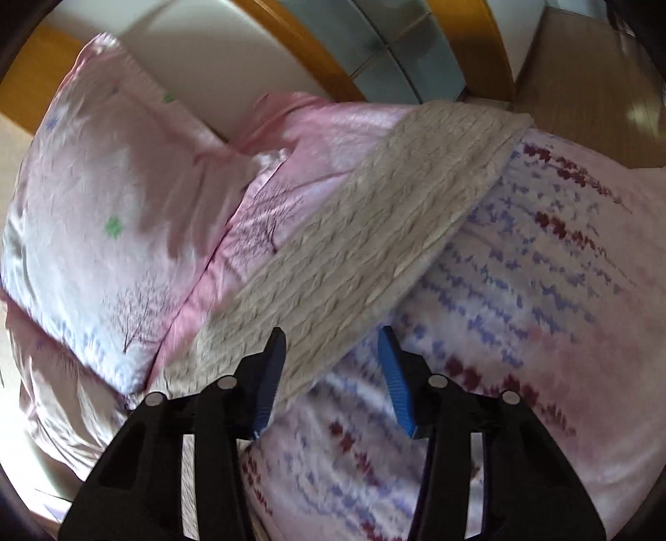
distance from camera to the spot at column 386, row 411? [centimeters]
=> That's 10.8cm.
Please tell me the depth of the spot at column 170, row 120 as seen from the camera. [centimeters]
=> 21.9cm, roughly.
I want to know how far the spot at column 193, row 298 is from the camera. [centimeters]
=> Roughly 27.9cm.
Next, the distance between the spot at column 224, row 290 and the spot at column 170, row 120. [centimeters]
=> Around 21.9cm, point to point.
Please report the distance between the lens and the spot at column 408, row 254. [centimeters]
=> Roughly 12.6cm.
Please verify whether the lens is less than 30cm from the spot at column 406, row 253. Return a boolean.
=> true
